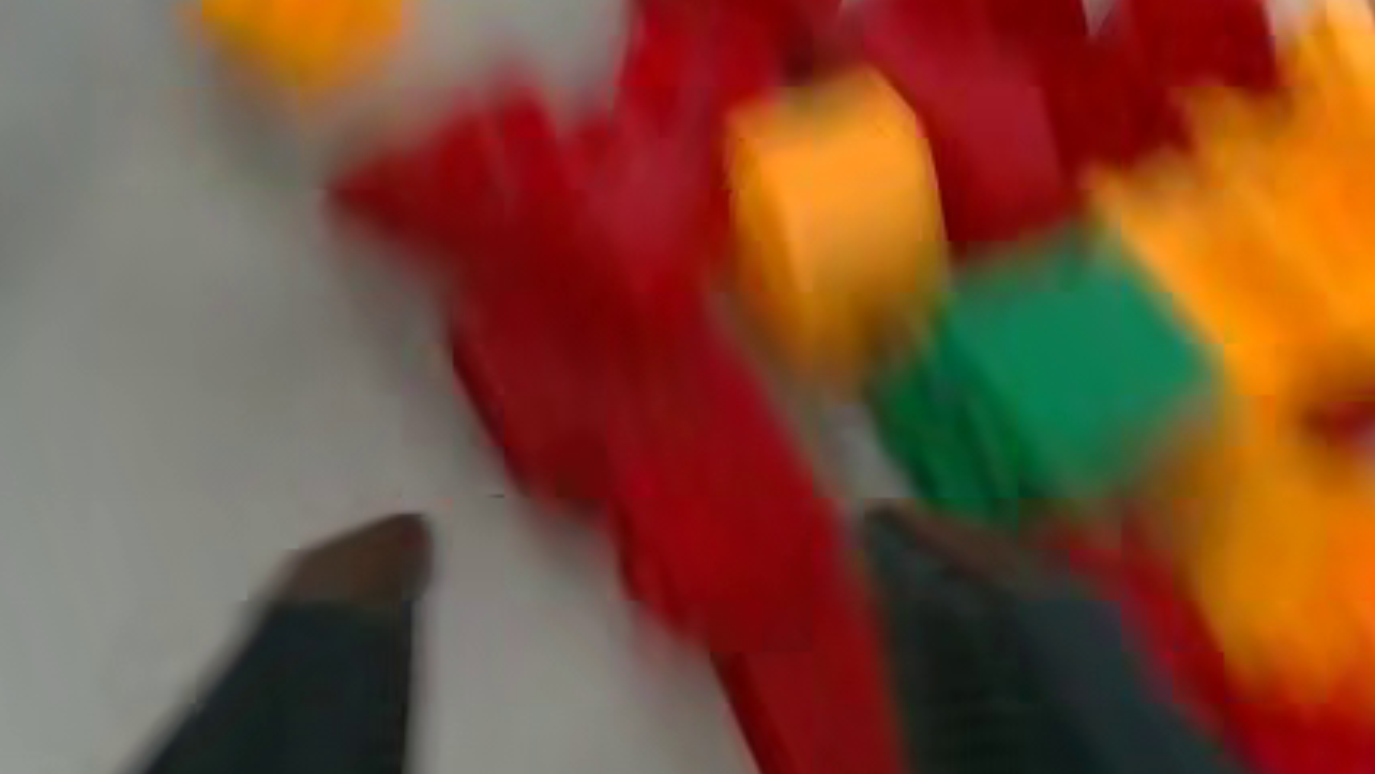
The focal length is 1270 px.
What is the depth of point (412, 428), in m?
0.189
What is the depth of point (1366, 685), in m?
0.156
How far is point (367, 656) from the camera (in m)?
0.076
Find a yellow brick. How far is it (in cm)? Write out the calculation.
Location: (833, 181)
Endpoints: (736, 251), (940, 207)
Apparent size = sqrt((940 - 736)^2 + (251 - 207)^2) = 209 px
Real size: about 3.1 cm
Distance = focal length * real size / apparent size = 1270 * 3.1 / 209 = 18.8 cm
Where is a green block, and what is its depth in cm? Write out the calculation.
Location: (1052, 374)
Endpoints: (917, 483), (1156, 293)
Apparent size = sqrt((1156 - 917)^2 + (483 - 293)^2) = 305 px
Real size: about 4.1 cm
Distance = focal length * real size / apparent size = 1270 * 4.1 / 305 = 17.1 cm
